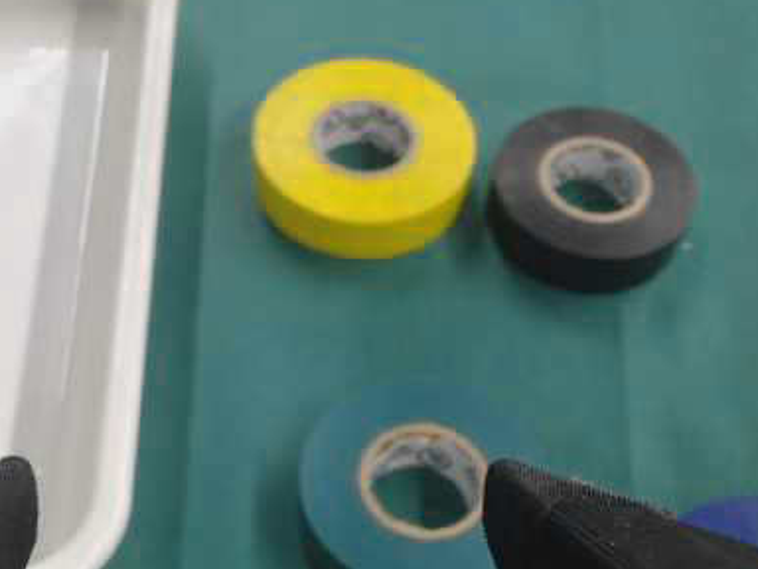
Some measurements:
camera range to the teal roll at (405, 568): 33.6 cm
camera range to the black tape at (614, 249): 39.6 cm
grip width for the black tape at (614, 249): 6.4 cm
